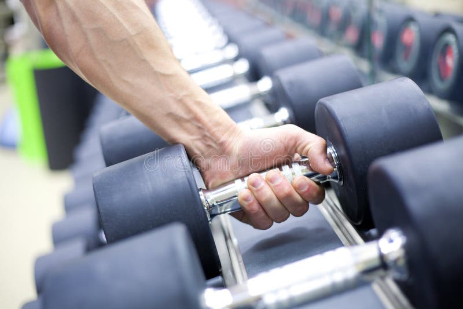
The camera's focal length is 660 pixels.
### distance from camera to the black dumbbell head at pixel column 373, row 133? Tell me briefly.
Around 607mm.

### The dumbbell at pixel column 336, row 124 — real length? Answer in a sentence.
I'd say 323mm.

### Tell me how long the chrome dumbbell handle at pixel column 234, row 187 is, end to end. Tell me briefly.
Maybe 143mm.

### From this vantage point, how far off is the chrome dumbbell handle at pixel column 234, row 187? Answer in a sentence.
Its depth is about 674mm.

